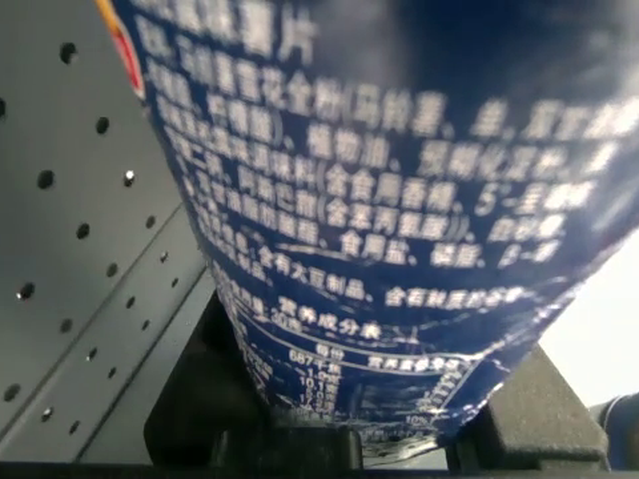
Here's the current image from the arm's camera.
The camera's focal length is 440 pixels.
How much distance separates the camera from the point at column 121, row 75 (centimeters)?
13.2 cm

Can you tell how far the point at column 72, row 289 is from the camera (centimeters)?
14.4 cm

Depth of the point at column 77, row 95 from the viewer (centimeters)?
11.9 cm

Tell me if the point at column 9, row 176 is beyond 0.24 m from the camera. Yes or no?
No

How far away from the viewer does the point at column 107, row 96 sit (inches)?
5.1 in

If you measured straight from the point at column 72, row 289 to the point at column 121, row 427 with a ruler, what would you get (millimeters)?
81 mm

